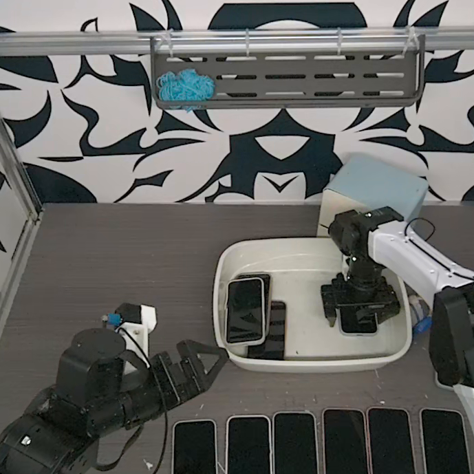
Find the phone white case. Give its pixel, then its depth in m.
(248, 437), 0.877 m
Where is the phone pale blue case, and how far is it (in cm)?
(195, 444), 86.8 cm
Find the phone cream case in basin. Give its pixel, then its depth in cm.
(245, 297), 106.1 cm
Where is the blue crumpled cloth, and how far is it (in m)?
(187, 87), 0.923 m
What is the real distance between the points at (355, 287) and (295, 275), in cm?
20.9
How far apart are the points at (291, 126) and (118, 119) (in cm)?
36.3
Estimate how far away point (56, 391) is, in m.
0.538
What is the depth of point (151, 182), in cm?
121.5
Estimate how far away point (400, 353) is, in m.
0.896
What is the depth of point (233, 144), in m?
1.143
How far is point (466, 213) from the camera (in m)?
1.251
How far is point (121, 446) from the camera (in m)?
0.605
